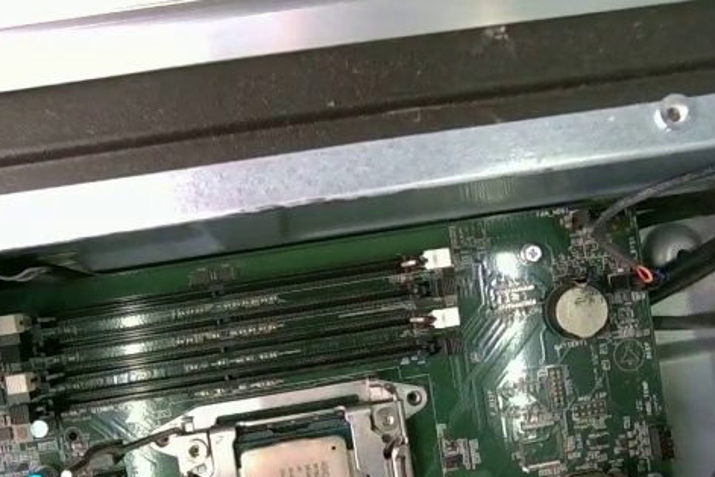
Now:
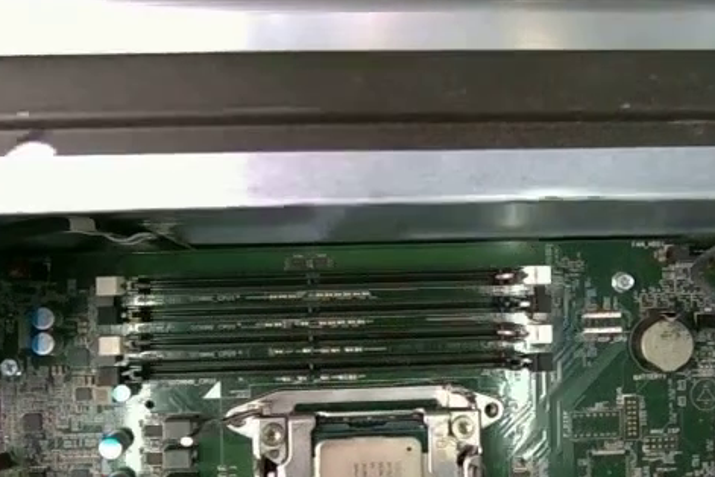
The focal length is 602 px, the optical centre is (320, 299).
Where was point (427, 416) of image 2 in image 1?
[348, 413]
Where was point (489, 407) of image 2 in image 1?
[412, 396]
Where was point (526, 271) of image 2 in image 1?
[425, 256]
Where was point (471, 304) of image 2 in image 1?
[380, 295]
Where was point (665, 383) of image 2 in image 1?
[587, 349]
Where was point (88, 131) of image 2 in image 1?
moved
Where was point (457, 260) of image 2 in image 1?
[361, 253]
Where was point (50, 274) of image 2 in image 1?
out of view
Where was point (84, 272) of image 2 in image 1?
out of view
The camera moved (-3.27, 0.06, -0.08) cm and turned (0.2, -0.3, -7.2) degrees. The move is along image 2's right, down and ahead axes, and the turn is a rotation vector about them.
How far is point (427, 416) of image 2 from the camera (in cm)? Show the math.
In image 1: (348, 413)
Lens distortion: small
Corrected for the turn = (348, 413) rotated by (-0.2, 0.3, 7.2) degrees = (337, 418)
Shift in x = 337 - 427 = -90 px
Pixels from centre = 337 - 320 = 17 px
Depth = (focal length * move right - pixels from centre * move ahead) / shift = (602 * (-3.27) - 17 * (-0.08)) / (-90) = (-1968.54 - (-1.36)) / (-90) = -1967.18 / (-90) = 21.9 cm
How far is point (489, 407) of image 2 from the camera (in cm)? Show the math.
In image 1: (412, 396)
Lens distortion: small
Corrected for the turn = (412, 396) rotated by (-0.2, 0.3, 7.2) degrees = (402, 409)
Shift in x = 402 - 489 = -87 px
Pixels from centre = 402 - 320 = 82 px
Depth = (focal length * move right - pixels from centre * move ahead) / shift = (602 * (-3.27) - 82 * (-0.08)) / (-87) = (-1968.54 - (-6.56)) / (-87) = -1961.98 / (-87) = 22.6 cm
